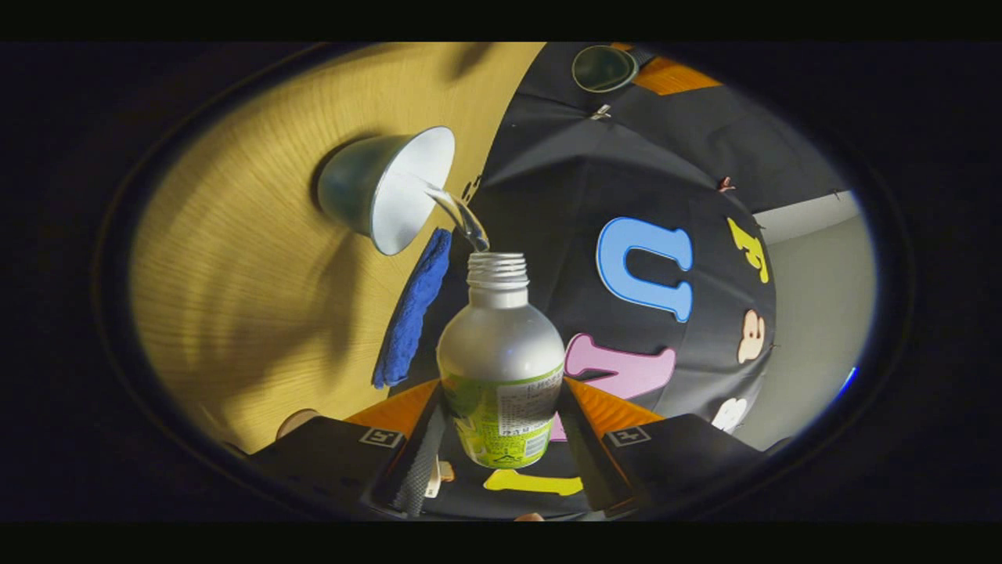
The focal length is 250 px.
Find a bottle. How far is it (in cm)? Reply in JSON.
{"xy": [499, 341], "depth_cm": 9.4}
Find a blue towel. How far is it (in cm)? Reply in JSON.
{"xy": [423, 287], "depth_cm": 41.4}
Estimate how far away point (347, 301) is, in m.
0.193
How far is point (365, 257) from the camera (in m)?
0.196
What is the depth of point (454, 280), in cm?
52.9
